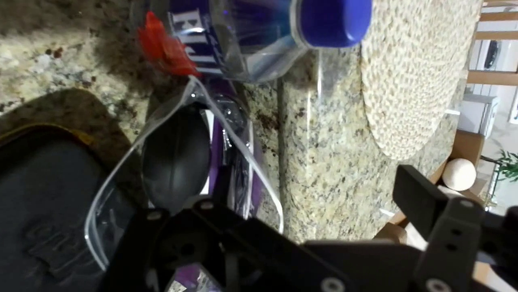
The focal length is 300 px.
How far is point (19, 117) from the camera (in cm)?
20.2
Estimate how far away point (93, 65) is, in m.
0.227
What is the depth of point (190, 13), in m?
0.168
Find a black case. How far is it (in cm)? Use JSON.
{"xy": [52, 202], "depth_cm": 17.6}
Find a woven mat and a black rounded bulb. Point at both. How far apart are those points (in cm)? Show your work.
Woven mat: at (408, 73), depth ≈ 35.1 cm
Black rounded bulb: at (176, 160), depth ≈ 21.1 cm
Difference in the image plane ≈ 25.4 cm
Depth difference = 35.1 - 21.1 = 14.0 cm
Distance = sqrt(difference in the image plane^2 + depth difference^2) = sqrt(25.4^2 + 14.0^2) = 29.0 cm
